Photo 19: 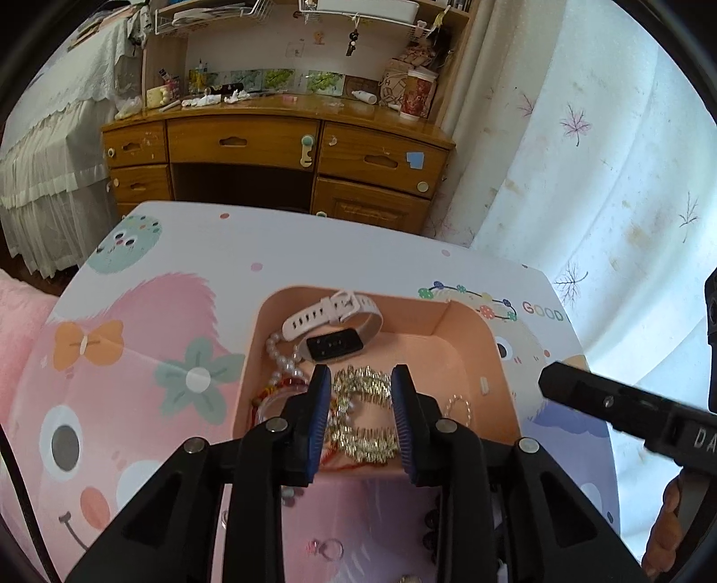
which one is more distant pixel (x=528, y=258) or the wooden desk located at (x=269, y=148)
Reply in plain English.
Seen from the camera, of pixel (x=528, y=258) and the wooden desk located at (x=269, y=148) the further one is the wooden desk located at (x=269, y=148).
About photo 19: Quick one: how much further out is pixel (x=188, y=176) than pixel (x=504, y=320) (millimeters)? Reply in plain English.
The front-to-back separation from pixel (x=504, y=320) back to pixel (x=188, y=176) is 471 mm.
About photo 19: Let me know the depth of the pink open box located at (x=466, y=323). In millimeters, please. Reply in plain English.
The camera is separated from the pink open box located at (x=466, y=323) by 223 mm.
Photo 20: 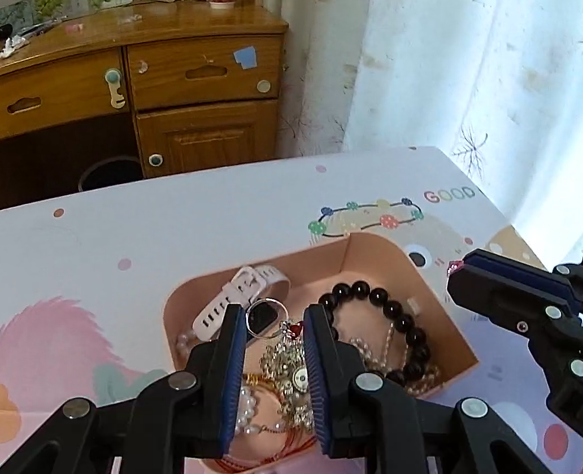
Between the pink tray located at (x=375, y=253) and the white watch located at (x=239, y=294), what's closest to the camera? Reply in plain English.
Between the pink tray located at (x=375, y=253) and the white watch located at (x=239, y=294), the one closer to the camera is the white watch.
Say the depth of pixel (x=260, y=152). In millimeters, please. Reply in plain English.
Seen from the camera, pixel (x=260, y=152) lies at a depth of 872 mm.
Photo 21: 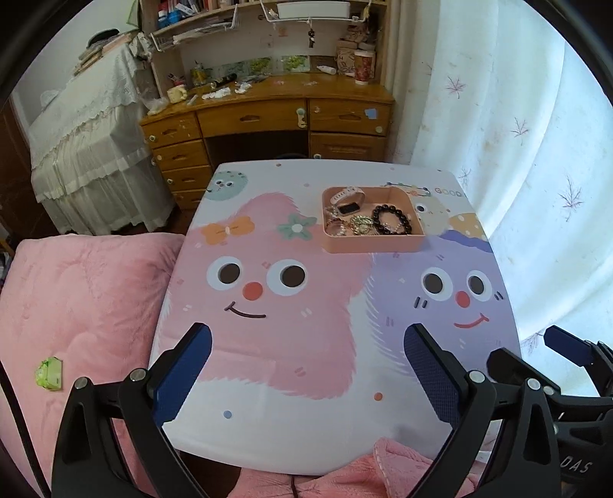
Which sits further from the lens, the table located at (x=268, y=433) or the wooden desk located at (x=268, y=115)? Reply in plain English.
Measured from the camera, the farther of the wooden desk located at (x=268, y=115) and the table located at (x=268, y=433) is the wooden desk.
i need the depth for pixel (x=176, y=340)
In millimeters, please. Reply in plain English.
The distance from the camera to pixel (x=176, y=340) is 336 mm.
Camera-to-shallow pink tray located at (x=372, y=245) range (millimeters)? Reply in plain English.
From the viewpoint of this photo, the shallow pink tray located at (x=372, y=245) is 399 mm away.
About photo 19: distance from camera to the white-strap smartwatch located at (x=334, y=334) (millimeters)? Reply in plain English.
The range from the camera to the white-strap smartwatch located at (x=334, y=334) is 221 mm.
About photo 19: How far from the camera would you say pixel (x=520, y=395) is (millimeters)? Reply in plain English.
The estimated depth of pixel (x=520, y=395) from the camera is 224 mm.
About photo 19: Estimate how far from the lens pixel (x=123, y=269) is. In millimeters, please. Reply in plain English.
Pixel (x=123, y=269) has a depth from the camera of 229 mm.
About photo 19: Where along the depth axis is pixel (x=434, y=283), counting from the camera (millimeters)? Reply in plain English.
The camera sees pixel (x=434, y=283) at a depth of 307 mm.
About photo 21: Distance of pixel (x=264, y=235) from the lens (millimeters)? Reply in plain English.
Seen from the camera, pixel (x=264, y=235) lies at a depth of 448 mm.
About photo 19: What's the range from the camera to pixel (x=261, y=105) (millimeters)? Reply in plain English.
The distance between the lens and pixel (x=261, y=105) is 568 mm.
